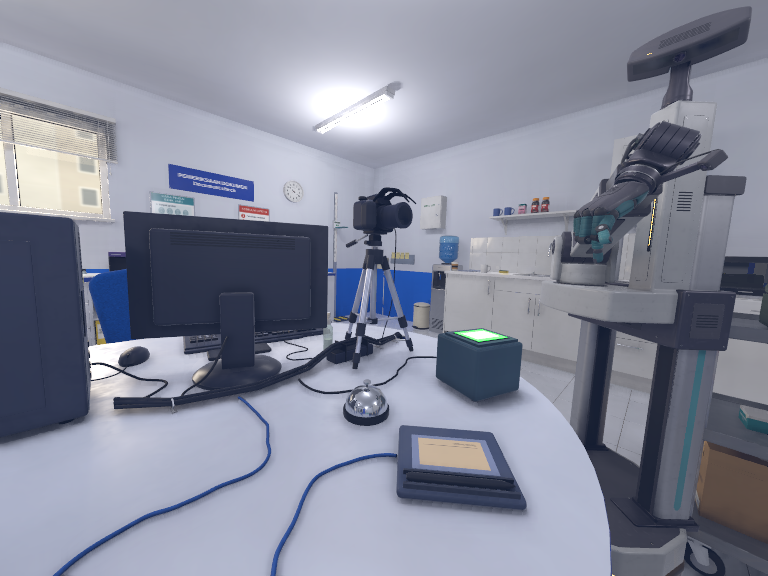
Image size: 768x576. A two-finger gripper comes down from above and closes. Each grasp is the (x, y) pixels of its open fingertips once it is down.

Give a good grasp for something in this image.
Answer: [[341, 406], [390, 405]]

